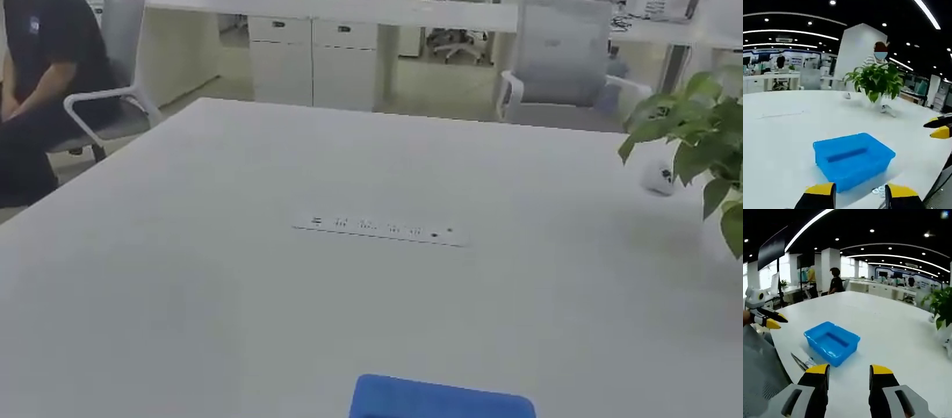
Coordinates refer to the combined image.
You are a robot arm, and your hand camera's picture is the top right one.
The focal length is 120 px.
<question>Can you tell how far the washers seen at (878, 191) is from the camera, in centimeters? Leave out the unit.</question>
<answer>20.3</answer>
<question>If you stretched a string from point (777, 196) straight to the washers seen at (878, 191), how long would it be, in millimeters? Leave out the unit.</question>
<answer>207</answer>
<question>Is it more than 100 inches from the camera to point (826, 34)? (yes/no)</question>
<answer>yes</answer>
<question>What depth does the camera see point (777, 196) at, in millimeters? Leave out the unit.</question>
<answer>152</answer>
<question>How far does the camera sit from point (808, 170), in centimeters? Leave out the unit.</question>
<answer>24.0</answer>
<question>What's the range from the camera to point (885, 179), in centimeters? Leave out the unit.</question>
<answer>24.0</answer>
